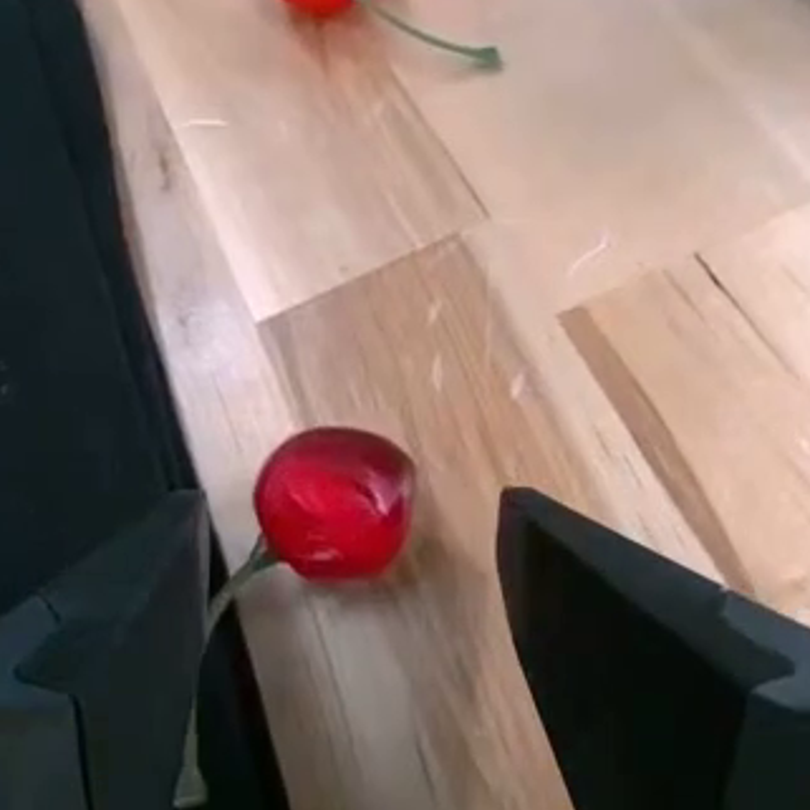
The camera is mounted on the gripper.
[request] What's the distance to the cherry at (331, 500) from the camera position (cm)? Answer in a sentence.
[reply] The cherry at (331, 500) appears at a camera distance of 10.7 cm.
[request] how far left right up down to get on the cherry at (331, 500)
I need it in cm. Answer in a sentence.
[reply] To line the gripper up with the cherry at (331, 500), it should move 0.5 cm left and 0.4 cm up.
